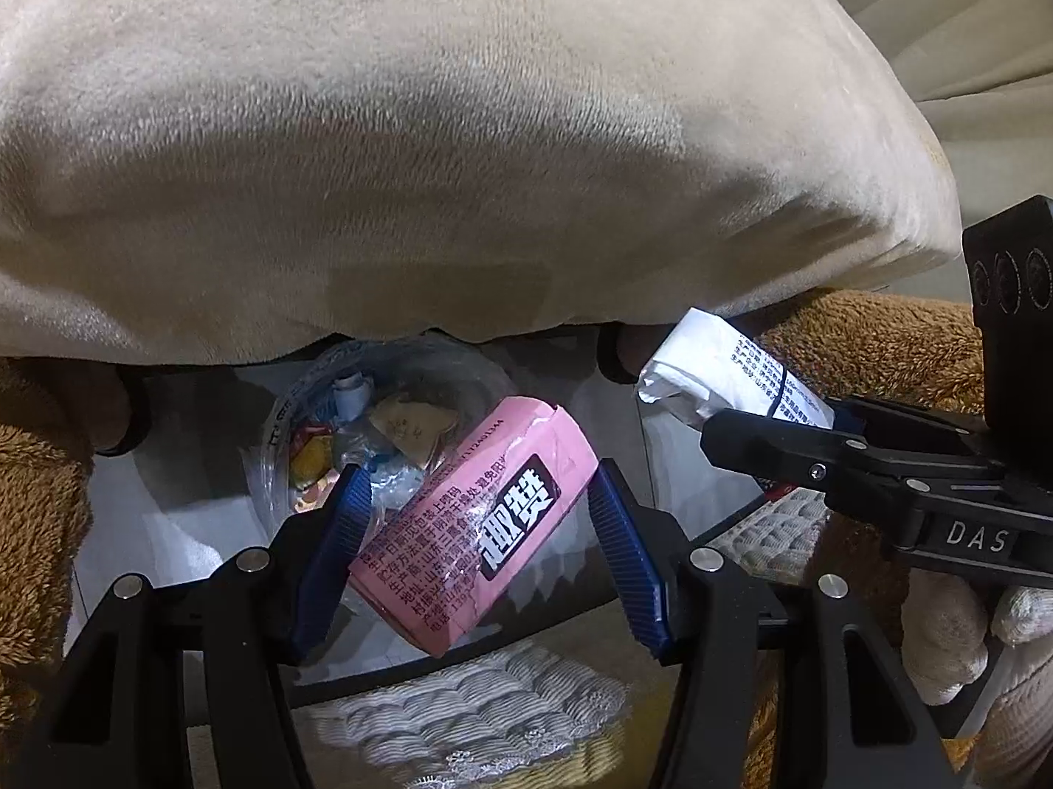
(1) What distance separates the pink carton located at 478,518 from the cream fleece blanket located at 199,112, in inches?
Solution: approx. 4.0 in
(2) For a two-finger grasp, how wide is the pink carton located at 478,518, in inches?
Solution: approx. 1.1 in
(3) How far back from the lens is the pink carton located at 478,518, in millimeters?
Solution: approx. 91 mm
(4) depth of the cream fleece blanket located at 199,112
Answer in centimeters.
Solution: approx. 6.6 cm
